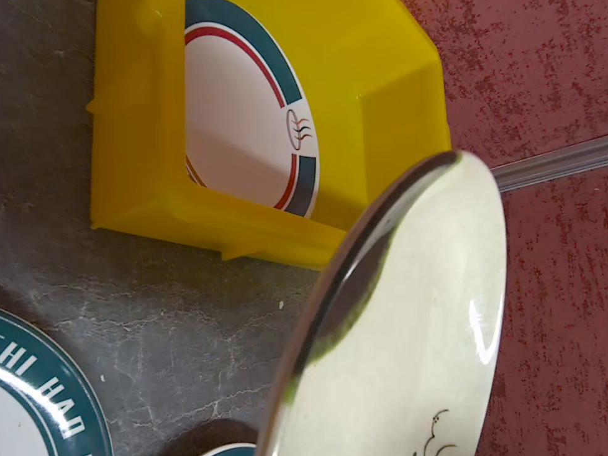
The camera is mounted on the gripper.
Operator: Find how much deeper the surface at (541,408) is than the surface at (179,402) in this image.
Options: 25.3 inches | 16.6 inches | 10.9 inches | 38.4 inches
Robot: 16.6 inches
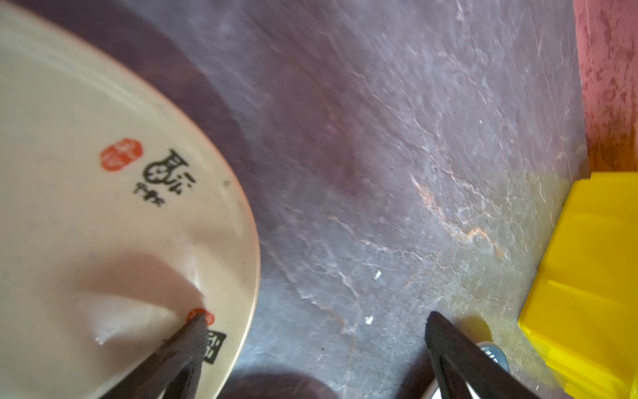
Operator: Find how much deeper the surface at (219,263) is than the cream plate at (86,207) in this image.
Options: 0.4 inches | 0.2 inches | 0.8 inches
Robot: 0.8 inches
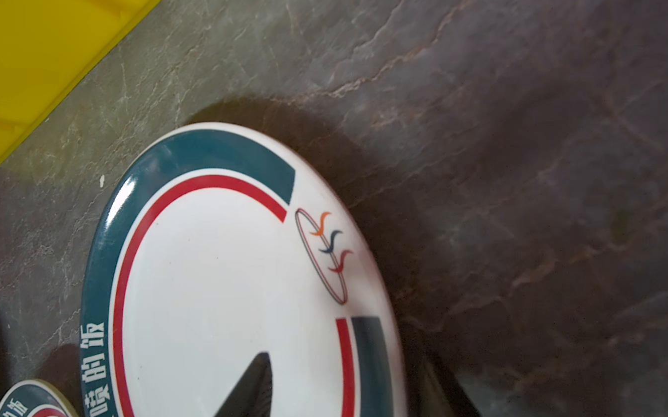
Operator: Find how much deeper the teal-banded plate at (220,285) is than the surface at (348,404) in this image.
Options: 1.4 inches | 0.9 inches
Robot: 1.4 inches
